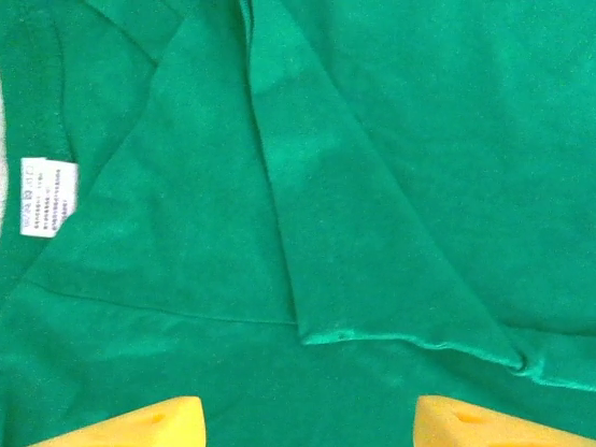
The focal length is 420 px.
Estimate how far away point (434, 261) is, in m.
0.181
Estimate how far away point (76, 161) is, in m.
0.169
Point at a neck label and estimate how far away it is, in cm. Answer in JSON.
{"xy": [48, 198], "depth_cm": 16.8}
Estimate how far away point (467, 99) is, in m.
0.180
